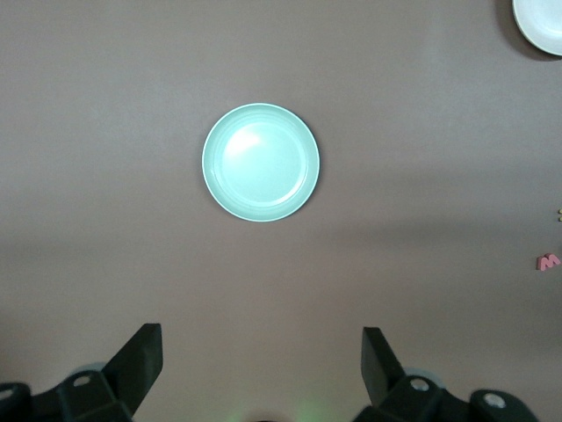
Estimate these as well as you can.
> How far from the camera would you say the green plate near 261,163 is (cm)? No need to be exact.
Approx. 60cm
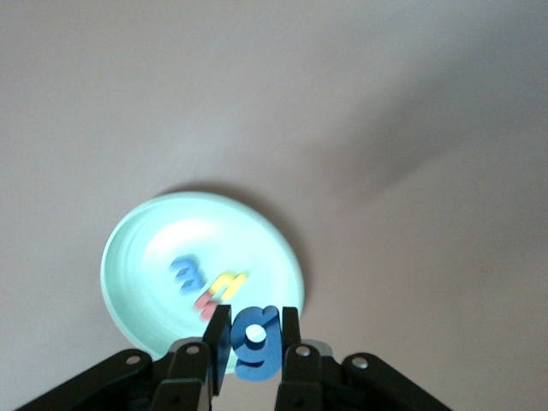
> How far from the camera would you say the green plate near 258,243 is (cm)? No need to be exact.
Approx. 32cm
